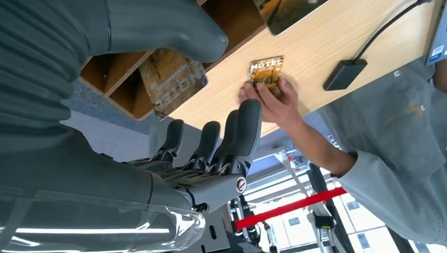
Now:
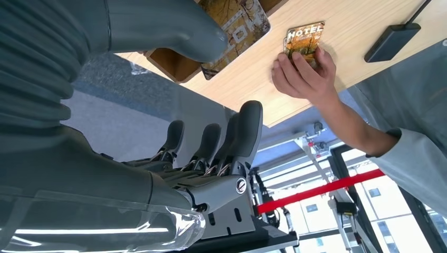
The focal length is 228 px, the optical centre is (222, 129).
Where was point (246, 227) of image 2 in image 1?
[220, 245]
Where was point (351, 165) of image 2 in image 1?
[328, 179]
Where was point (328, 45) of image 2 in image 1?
[289, 75]
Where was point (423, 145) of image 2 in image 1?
[377, 167]
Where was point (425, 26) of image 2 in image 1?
[370, 62]
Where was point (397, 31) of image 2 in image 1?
[348, 66]
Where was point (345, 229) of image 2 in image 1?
[323, 243]
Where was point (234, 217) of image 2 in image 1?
[209, 234]
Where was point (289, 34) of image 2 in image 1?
[252, 66]
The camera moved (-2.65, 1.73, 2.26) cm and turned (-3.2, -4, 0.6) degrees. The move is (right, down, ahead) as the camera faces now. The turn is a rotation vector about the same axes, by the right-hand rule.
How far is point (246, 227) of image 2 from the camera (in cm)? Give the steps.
Same point in image 1: (220, 245)
Lens distortion: small
Corrected for the turn = (220, 245) rotated by (3.2, 4, -0.6) degrees = (237, 230)
Disparity in x = 237 - 246 = -9 px, too small to triangulate
Depth by eye ≈ 75.6 cm
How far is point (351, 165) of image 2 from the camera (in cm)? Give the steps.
Same point in image 1: (328, 179)
Lens distortion: small
Corrected for the turn = (328, 179) rotated by (3.2, 4, -0.6) degrees = (347, 166)
Disparity in x = 347 - 351 = -4 px, too small to triangulate
Depth by eye ≈ 303.8 cm
